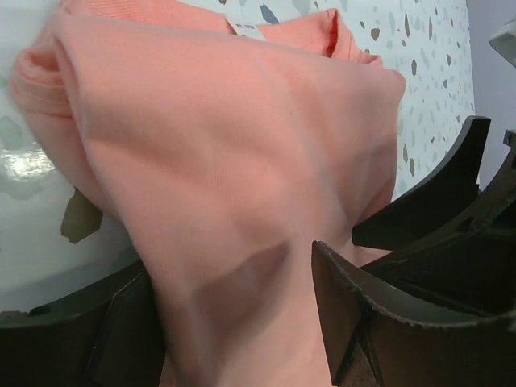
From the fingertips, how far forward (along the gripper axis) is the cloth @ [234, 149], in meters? Around 0.026m to go.
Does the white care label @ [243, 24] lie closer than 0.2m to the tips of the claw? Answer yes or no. Yes
